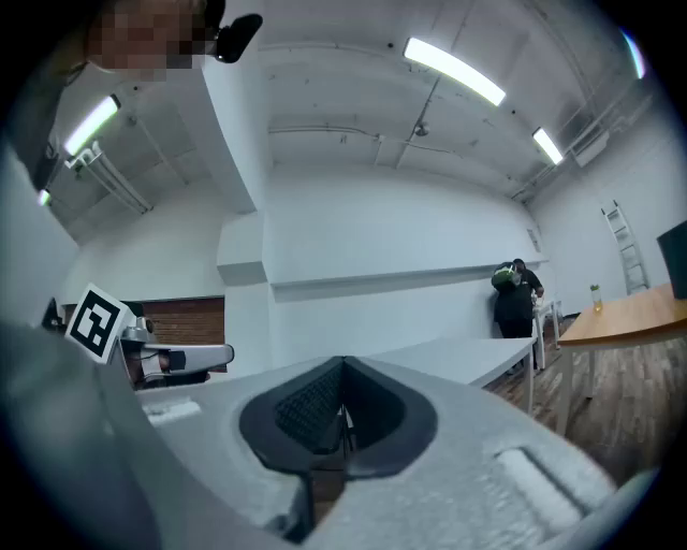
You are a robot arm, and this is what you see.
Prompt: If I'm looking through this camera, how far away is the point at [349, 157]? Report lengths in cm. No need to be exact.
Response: 177

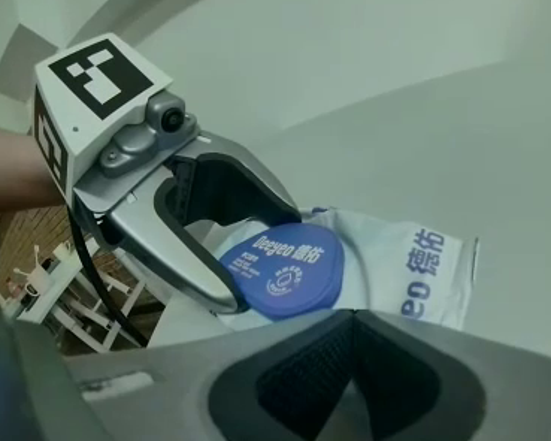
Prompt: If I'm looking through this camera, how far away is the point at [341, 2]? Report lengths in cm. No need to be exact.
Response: 52

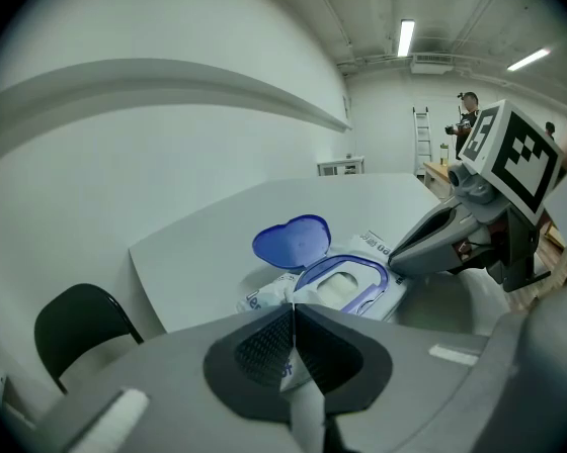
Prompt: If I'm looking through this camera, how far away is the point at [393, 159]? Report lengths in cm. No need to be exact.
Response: 293

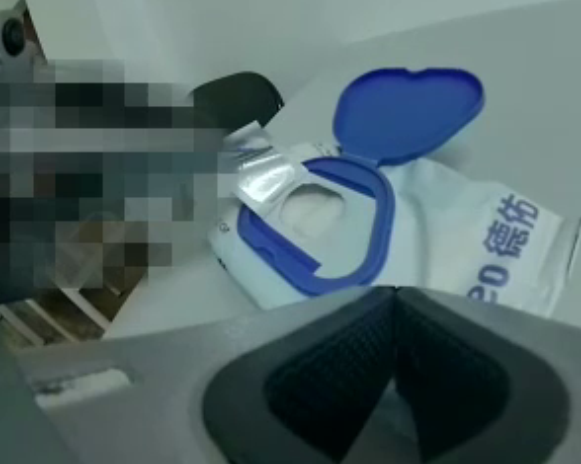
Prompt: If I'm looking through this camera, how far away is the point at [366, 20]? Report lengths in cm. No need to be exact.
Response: 64

